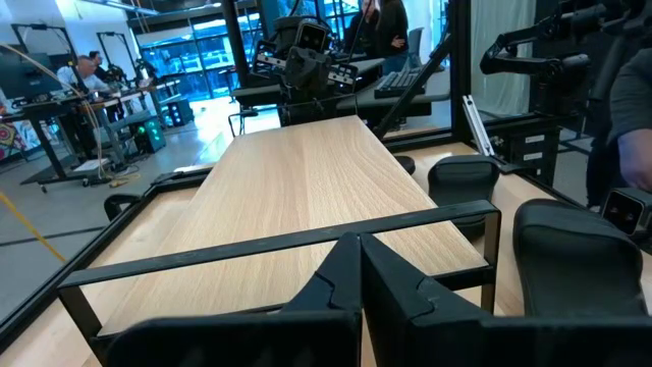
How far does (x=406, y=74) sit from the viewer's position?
1206 mm

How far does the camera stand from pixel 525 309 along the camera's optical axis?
289mm

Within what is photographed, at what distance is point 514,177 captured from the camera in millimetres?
574

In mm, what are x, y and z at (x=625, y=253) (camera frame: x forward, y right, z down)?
(292, 265, 59)

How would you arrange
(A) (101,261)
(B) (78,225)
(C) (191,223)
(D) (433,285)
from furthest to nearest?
1. (B) (78,225)
2. (A) (101,261)
3. (C) (191,223)
4. (D) (433,285)

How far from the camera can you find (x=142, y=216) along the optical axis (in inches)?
26.83

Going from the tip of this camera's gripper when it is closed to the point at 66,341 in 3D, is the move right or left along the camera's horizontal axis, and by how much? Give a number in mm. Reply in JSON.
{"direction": "left", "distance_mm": 315}

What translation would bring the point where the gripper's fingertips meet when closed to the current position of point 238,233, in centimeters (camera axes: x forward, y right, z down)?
(12.4, -7.4, 1.4)

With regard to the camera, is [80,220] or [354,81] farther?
[80,220]

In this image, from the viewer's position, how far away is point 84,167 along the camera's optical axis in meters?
4.018

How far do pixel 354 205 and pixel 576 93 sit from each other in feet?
2.610

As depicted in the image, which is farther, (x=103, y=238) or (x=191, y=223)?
(x=103, y=238)

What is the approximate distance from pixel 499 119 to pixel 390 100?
0.313 metres

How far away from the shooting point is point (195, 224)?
0.260m

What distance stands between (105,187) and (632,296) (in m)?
4.465

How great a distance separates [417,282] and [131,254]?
0.594 metres

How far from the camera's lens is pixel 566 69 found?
0.731 metres

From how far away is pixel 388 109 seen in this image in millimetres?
999

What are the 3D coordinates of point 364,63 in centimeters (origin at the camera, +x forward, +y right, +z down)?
(142.9, 15.4, -53.5)

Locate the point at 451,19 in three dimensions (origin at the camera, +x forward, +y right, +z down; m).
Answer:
(0.694, 0.261, -0.354)

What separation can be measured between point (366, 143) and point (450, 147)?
440 mm

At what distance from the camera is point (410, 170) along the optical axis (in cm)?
63.7

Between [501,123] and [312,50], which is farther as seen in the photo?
[501,123]

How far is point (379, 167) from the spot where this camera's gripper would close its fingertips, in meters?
0.211

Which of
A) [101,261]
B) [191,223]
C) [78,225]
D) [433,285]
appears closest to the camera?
[433,285]

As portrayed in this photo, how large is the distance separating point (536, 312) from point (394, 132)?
69.1 cm

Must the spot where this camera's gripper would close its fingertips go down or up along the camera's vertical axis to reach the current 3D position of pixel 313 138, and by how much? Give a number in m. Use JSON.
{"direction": "up", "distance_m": 0.087}
